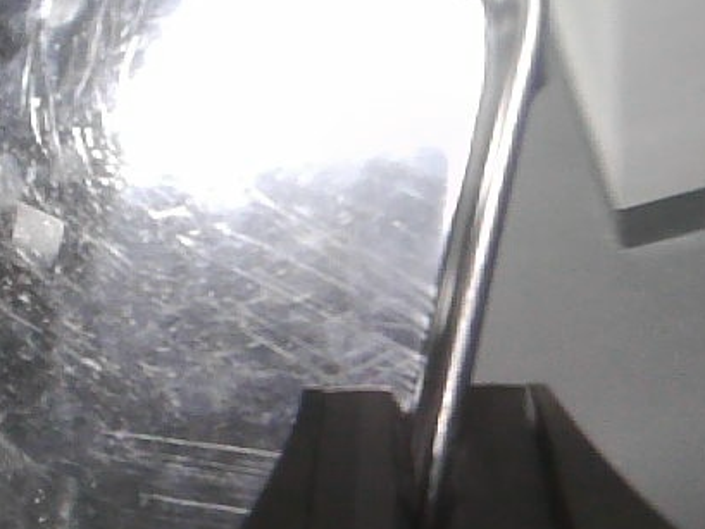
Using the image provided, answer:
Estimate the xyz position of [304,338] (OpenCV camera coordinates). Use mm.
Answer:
(-8, 13, 149)

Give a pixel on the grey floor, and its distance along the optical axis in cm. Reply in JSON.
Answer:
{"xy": [685, 397], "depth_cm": 103.8}

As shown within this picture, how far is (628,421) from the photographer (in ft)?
3.38

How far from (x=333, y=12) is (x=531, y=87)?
0.126ft

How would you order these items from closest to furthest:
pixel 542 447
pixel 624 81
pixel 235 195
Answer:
pixel 542 447 → pixel 235 195 → pixel 624 81

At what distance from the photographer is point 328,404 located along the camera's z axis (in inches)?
4.25

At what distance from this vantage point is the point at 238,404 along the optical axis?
150mm

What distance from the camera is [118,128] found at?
0.488ft

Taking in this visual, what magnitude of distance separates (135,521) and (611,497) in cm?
9.5

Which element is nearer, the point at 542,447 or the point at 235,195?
the point at 542,447

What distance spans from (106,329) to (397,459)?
0.219ft

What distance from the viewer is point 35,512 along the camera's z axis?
15.5 centimetres

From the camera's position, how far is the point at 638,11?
2.795 ft

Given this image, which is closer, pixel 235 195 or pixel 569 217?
pixel 235 195

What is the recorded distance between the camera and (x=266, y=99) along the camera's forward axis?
144 mm

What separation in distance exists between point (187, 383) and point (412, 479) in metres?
0.06

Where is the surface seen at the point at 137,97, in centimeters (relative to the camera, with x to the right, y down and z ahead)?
(-3.7, -2.9, 15.0)

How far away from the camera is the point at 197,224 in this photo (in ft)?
0.47
